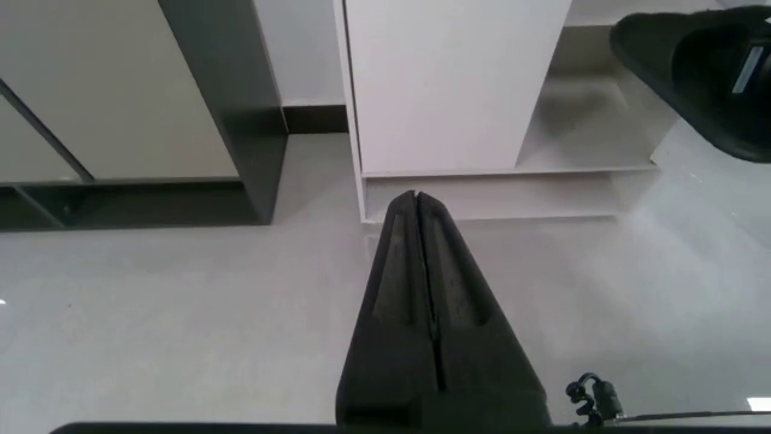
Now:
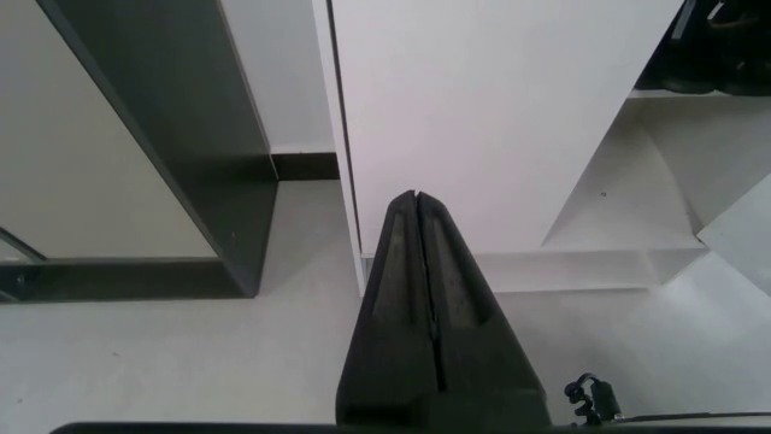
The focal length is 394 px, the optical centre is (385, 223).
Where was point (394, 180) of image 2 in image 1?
[388, 95]
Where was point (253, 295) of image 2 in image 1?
[269, 223]
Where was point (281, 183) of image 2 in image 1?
[290, 136]
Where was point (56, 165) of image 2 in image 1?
[116, 80]
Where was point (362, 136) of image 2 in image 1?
[361, 51]
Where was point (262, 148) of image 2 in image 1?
[275, 101]
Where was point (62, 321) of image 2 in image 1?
[101, 246]
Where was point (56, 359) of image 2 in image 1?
[98, 275]
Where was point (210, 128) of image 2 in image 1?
[235, 65]
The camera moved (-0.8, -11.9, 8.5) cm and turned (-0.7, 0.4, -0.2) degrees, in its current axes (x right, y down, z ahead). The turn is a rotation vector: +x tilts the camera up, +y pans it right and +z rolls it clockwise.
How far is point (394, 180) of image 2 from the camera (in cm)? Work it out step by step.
In image 1: (388, 95)
Lens distortion: small
With the camera's turn undone = (388, 95) rotated by (0.7, -0.4, 0.2) degrees = (386, 90)
Shift in y = 90 - 180 = -90 px
Pixels from centre = 90 - 223 = -133 px
Depth = (focal length * move down - pixels from centre * move ahead) / shift = (394 * (-11.9) - (-133) * 8.5) / (-90) = (-4688.6 - (-1130.5)) / (-90) = -3558.1 / (-90) = 39.5 cm
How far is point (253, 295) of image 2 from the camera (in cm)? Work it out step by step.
In image 1: (269, 223)
Lens distortion: small
With the camera's turn undone = (269, 223) rotated by (0.7, -0.4, 0.2) degrees = (266, 218)
Shift in y = 218 - 295 = -77 px
Pixels from centre = 218 - 223 = -5 px
Depth = (focal length * move down - pixels from centre * move ahead) / shift = (394 * (-11.9) - (-5) * 8.5) / (-77) = (-4688.6 - (-42.5)) / (-77) = -4646.1 / (-77) = 60.3 cm
